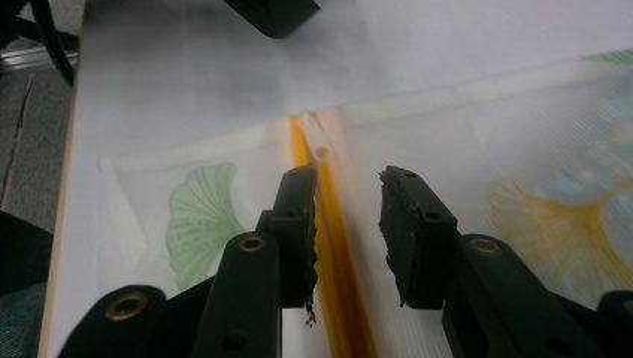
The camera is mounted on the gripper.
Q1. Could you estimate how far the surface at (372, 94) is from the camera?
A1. 0.157 metres.

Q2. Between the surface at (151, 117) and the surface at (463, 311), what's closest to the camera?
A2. The surface at (463, 311).

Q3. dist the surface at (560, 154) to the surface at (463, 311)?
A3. 0.108 metres.

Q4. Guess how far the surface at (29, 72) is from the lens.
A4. 1.174 metres.

